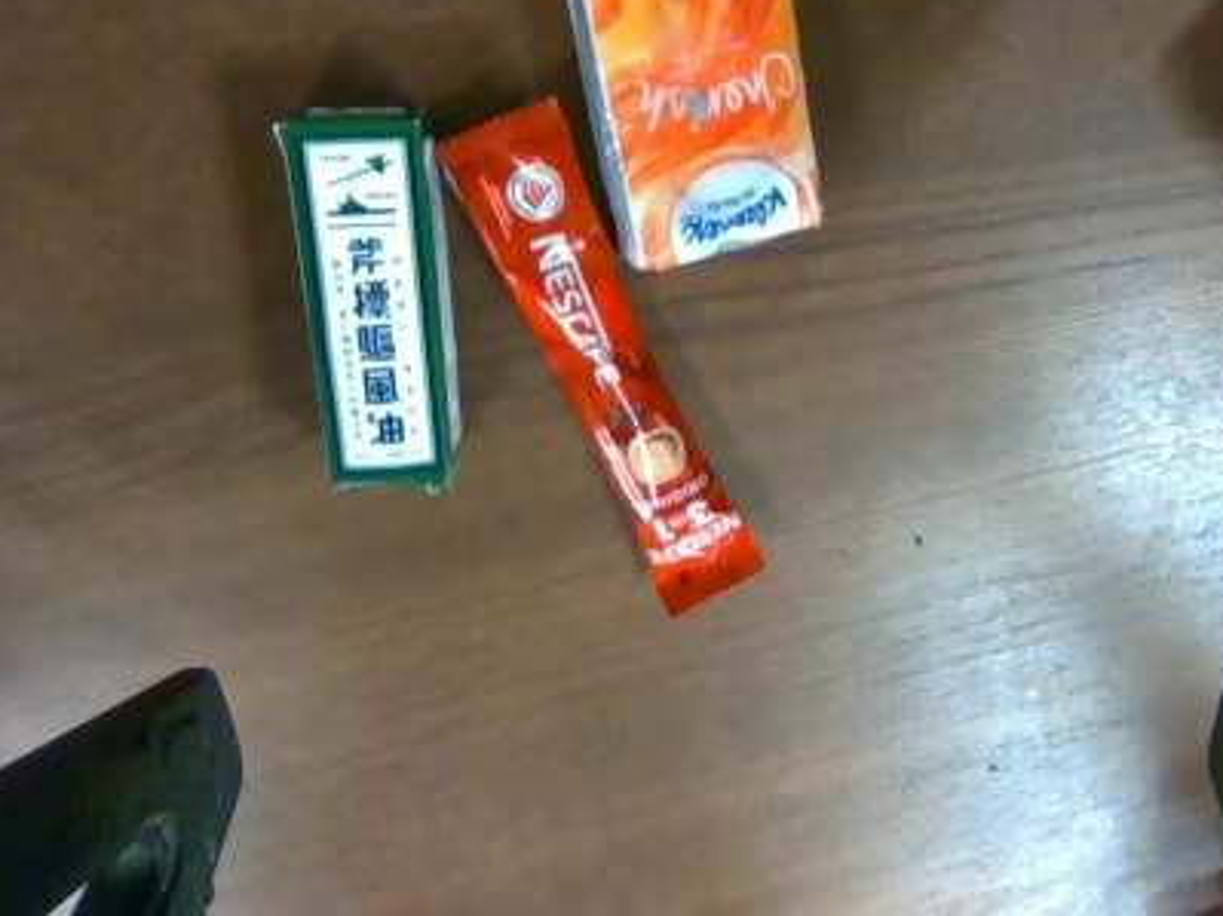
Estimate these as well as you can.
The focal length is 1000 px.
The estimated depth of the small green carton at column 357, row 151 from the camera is 23.7 cm.
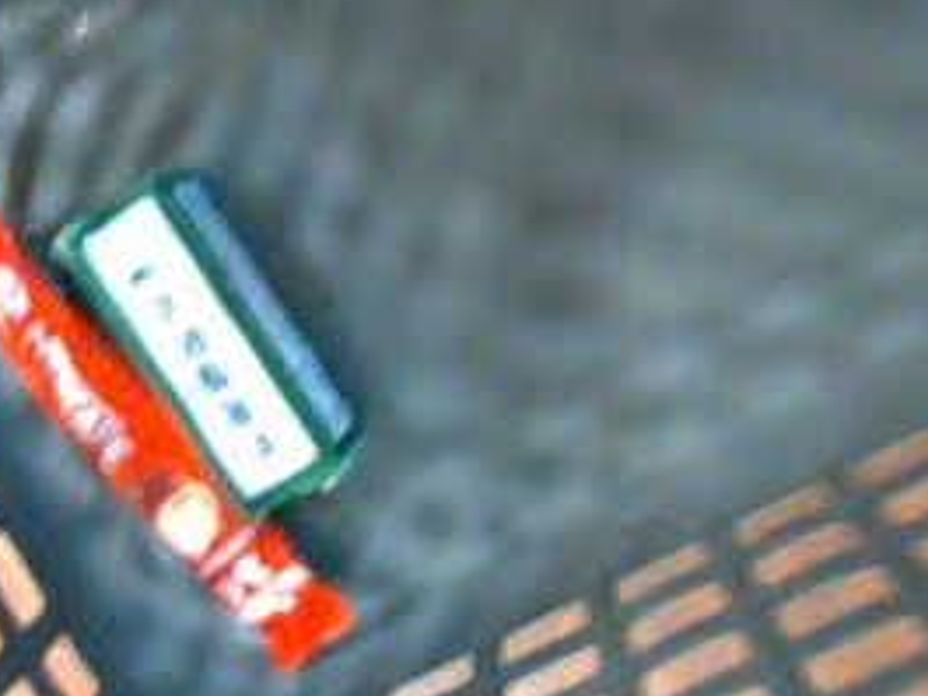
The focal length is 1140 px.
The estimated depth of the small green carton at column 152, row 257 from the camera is 30.2 cm.
